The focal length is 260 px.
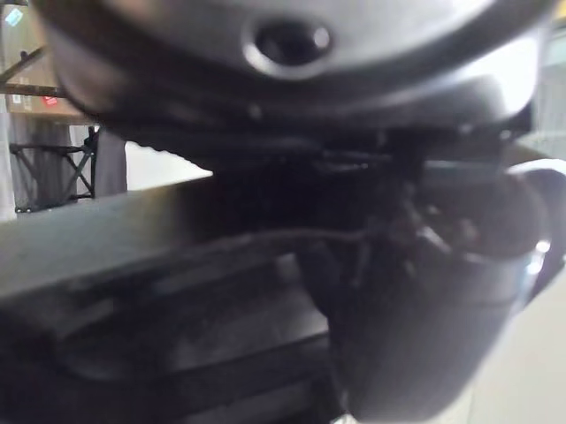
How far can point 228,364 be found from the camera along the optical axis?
84 millimetres

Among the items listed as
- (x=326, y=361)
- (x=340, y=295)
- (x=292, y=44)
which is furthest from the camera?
(x=326, y=361)

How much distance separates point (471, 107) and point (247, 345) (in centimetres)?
8.6

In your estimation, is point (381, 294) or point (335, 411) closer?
point (381, 294)

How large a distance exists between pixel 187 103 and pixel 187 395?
0.252ft

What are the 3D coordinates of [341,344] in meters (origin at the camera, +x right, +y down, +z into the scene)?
(0.011, 0.028, 0.065)

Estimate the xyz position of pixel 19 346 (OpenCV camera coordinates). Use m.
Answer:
(-0.061, 0.026, 0.057)

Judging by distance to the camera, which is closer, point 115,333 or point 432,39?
point 432,39

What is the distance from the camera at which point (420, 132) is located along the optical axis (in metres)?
0.044

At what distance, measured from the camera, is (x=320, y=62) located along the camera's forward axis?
0.130 ft

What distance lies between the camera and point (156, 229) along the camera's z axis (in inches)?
2.20

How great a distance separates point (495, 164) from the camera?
4.3cm

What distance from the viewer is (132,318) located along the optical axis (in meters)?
0.060

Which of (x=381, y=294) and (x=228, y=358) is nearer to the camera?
(x=381, y=294)

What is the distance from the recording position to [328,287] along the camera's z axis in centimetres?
6.4

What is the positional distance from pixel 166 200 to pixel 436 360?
2.54 inches

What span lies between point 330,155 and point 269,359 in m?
0.074

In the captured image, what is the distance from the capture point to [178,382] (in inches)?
2.91

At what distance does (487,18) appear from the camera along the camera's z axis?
4.5 centimetres

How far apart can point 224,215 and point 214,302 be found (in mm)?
23

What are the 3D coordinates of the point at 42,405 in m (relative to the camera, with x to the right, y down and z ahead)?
(-0.062, 0.043, 0.063)

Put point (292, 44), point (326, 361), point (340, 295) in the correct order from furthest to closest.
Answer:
point (326, 361), point (340, 295), point (292, 44)

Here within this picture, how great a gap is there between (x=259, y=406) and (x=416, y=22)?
4.37 inches
